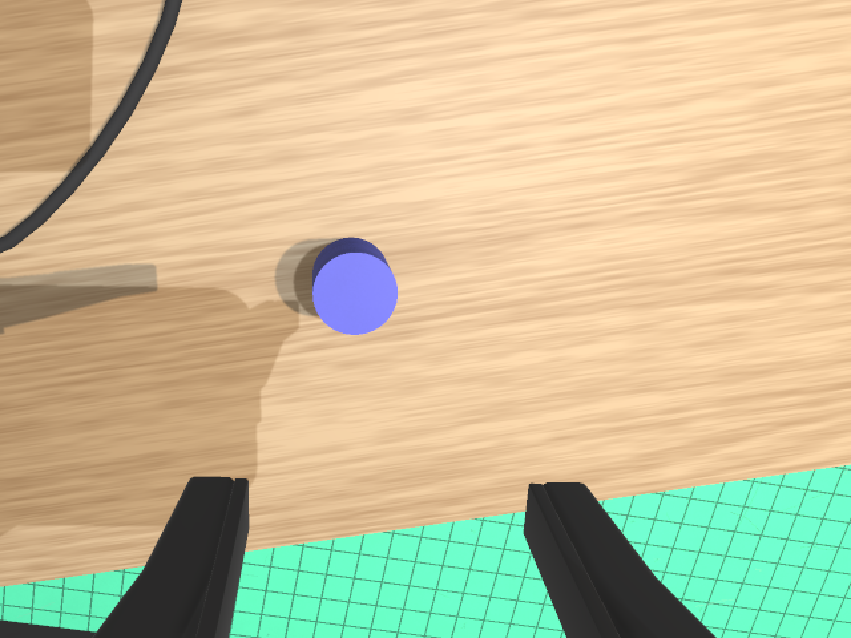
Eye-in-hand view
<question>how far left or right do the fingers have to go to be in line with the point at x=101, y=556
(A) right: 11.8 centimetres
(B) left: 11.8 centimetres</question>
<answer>(B)</answer>
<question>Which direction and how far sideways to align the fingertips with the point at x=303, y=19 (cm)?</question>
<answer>left: 2.0 centimetres</answer>
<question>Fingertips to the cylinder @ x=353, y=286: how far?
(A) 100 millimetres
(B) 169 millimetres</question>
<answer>(B)</answer>
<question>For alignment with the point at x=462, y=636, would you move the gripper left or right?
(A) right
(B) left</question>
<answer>(A)</answer>
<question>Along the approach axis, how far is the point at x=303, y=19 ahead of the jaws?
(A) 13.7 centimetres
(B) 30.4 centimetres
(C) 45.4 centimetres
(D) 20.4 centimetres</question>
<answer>(D)</answer>
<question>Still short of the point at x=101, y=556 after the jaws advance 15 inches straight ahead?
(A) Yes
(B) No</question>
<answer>(B)</answer>
